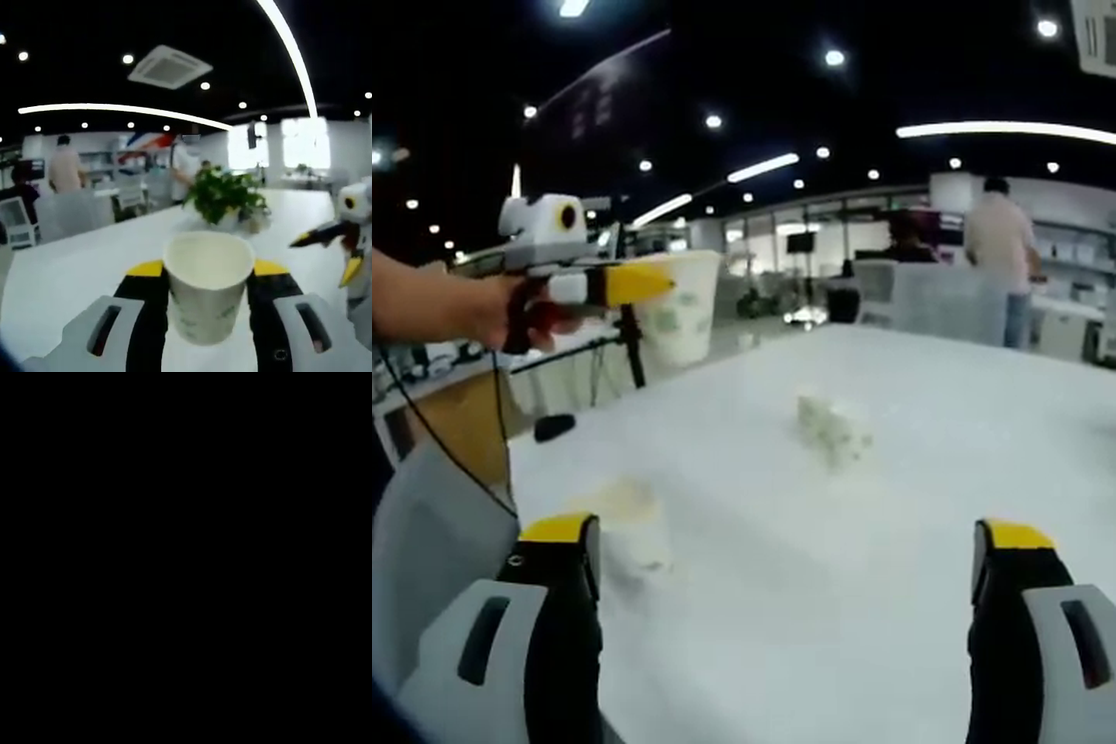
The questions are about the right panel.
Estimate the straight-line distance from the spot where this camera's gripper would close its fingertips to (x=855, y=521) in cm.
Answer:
21.9

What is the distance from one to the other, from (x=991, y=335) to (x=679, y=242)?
593.8 cm

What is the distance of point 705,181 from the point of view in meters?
4.97

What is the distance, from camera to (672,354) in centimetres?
24.8

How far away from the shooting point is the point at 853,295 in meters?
4.21

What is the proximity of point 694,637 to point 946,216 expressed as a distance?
3.23m

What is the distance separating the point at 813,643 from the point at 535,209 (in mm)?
413

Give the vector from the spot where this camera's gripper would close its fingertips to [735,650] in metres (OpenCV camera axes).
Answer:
(-0.040, 0.151, 0.055)

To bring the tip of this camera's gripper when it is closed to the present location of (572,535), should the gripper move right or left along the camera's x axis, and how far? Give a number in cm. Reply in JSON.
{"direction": "left", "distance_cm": 8.4}

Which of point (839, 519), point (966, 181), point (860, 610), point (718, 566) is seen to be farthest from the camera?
point (966, 181)

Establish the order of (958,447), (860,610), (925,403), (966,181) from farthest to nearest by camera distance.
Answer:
(966,181), (925,403), (958,447), (860,610)

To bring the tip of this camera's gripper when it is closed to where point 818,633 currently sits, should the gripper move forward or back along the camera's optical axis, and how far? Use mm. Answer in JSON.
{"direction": "forward", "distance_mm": 61}

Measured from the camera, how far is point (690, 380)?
2.568ft

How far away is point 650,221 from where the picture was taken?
578.2 centimetres

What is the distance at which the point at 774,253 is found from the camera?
587.5 cm

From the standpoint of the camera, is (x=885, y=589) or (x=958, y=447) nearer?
(x=885, y=589)

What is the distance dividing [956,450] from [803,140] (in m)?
4.61

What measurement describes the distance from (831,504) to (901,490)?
86mm

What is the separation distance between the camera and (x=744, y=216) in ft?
18.73

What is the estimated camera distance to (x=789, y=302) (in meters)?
5.88

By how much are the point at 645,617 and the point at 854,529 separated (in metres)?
0.22

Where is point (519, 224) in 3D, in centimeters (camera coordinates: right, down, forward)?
(-20.3, -12.9, 21.8)

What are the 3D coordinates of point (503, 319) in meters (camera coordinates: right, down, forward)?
(-0.224, -0.048, 0.239)

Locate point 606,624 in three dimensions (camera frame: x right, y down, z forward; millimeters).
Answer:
(-126, 213, 201)

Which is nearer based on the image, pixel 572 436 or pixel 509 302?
pixel 509 302

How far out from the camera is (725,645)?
0.18 metres

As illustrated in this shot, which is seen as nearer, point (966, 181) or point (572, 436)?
point (572, 436)
